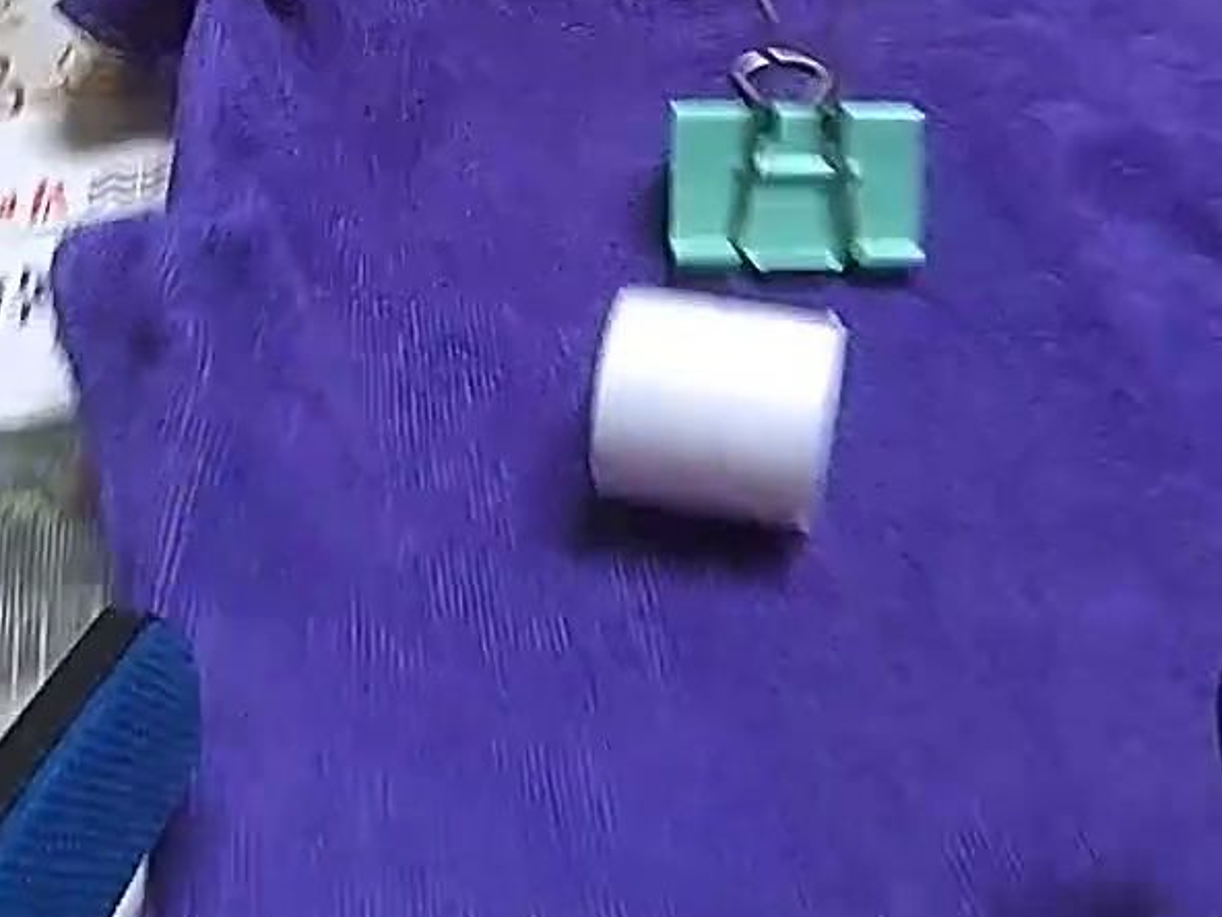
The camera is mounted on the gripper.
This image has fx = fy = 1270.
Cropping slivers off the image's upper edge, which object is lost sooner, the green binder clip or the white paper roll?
the green binder clip
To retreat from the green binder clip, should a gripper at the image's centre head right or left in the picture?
left
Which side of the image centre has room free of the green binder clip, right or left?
left
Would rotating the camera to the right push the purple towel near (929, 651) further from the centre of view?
no
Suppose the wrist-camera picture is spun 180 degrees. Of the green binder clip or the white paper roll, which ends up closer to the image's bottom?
the green binder clip
